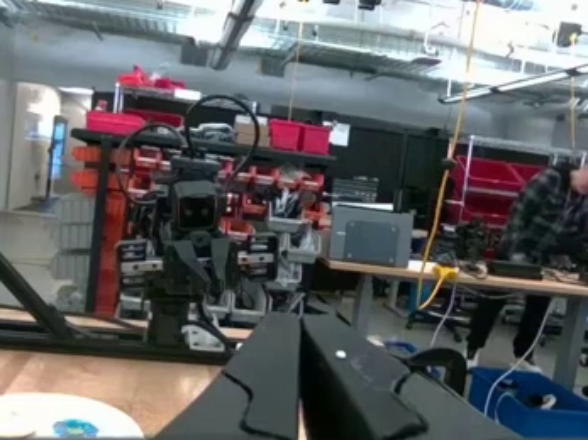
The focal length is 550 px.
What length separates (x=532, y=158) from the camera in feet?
14.83

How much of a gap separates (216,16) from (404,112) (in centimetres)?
177.4

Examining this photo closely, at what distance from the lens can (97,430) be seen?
482mm

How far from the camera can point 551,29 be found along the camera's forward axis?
14.486 ft

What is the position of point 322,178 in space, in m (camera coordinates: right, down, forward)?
(0.115, -0.175, 2.361)

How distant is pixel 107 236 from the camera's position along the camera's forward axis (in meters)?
2.29

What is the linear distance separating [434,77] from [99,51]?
281.2 centimetres

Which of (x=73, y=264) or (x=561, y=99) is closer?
(x=73, y=264)

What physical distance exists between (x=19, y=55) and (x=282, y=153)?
3253 mm

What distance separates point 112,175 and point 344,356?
7.849 feet

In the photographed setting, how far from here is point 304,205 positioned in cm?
234.4

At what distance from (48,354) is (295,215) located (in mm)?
1671

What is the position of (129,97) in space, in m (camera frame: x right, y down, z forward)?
(-0.990, -0.736, 3.224)

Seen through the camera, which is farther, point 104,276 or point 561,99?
point 561,99

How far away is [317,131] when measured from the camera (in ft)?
7.63

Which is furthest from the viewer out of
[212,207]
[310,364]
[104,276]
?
[104,276]

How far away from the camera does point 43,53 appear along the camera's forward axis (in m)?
4.39

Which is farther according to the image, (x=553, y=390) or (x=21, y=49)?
(x=21, y=49)

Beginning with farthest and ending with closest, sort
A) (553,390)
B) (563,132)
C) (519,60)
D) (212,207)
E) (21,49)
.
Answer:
(563,132)
(519,60)
(21,49)
(553,390)
(212,207)

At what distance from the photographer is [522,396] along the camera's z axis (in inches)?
104.01

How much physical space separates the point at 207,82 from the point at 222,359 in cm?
418.6

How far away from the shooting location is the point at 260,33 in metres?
4.55

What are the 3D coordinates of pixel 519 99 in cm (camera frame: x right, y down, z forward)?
(193.6, -104.9, 496.5)
